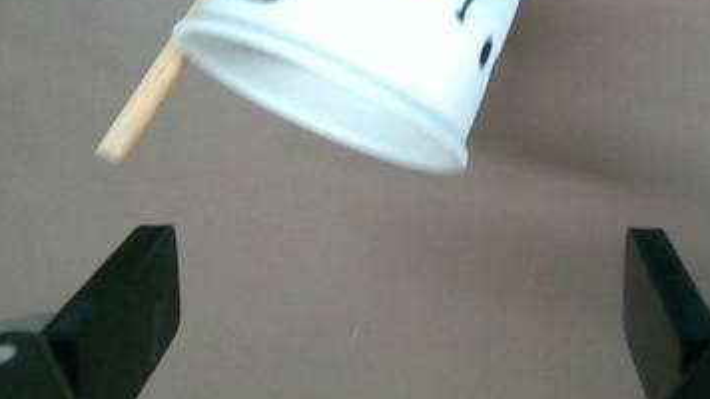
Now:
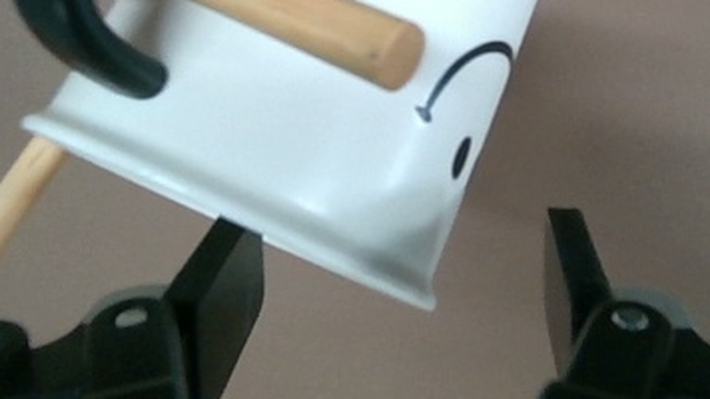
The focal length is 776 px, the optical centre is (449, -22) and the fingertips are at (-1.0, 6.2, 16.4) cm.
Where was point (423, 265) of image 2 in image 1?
[459, 124]
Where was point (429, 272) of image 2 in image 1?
[464, 132]
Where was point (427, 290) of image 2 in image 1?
[463, 145]
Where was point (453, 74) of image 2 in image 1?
out of view
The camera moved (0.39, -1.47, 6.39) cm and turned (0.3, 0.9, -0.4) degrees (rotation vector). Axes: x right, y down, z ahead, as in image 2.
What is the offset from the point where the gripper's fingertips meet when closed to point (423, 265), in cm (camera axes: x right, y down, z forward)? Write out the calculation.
Same point in image 1: (459, 124)
Lens distortion: small
With the camera's turn undone = (459, 124) rotated by (-0.3, -0.9, 0.4) degrees = (446, 128)
Parallax in y = 128 - 265 = -137 px
Pixels from centre = 128 - (-22) = 150 px
Depth = (focal length · move down - pixels from centre · move ahead) / parallax = (776 · (-1.47) - 150 · 6.39) / (-137) = (-1140.72 - 958.5) / (-137) = -2099.22 / (-137) = 15.3 cm
Right of the camera = (x - centre x) · depth / focal length = (423 - 449) · 15.3 / 776 = -0.5 cm
Down from the camera = (y - centre y) · depth / focal length = (265 - (-22)) · 15.3 / 776 = 5.7 cm
Offset = (right, down, depth) - fingertips = (-0.5, 5.7, 15.3) - (-1.0, 6.2, 16.4) = (0.5, -0.5, -1.1) cm
Between the fingers? yes
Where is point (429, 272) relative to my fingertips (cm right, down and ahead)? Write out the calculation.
Same point in image 1: (464, 132)
Lens distortion: small
With the camera's turn undone = (464, 132) rotated by (-0.3, -0.9, 0.4) degrees = (451, 136)
Parallax in y = 136 - 272 = -136 px
Pixels from centre = 136 - (-22) = 158 px
Depth = (focal length · move down - pixels from centre · move ahead) / parallax = (776 · (-1.47) - 158 · 6.39) / (-136) = (-1140.72 - 1009.62) / (-136) = -2150.34 / (-136) = 15.8 cm
Right of the camera = (x - centre x) · depth / focal length = (429 - 449) · 15.8 / 776 = -0.4 cm
Down from the camera = (y - centre y) · depth / focal length = (272 - (-22)) · 15.8 / 776 = 6.0 cm
Offset = (right, down, depth) - fingertips = (-0.4, 6.0, 15.8) - (-1.0, 6.2, 16.4) = (0.6, -0.2, -0.6) cm
Between the fingers? yes
